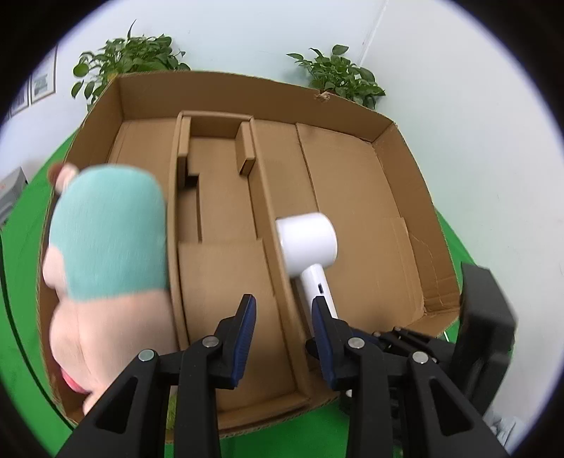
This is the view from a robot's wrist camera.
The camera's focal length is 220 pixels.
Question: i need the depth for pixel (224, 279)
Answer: Approximately 15.6 cm.

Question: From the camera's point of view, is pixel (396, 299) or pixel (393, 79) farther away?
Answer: Pixel (393, 79) lies farther out.

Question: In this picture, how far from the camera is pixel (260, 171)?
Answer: About 18.2 cm from the camera.

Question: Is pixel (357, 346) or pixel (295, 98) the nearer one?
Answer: Pixel (357, 346) sits closer.

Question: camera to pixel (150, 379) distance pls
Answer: The depth is 5.2 cm.

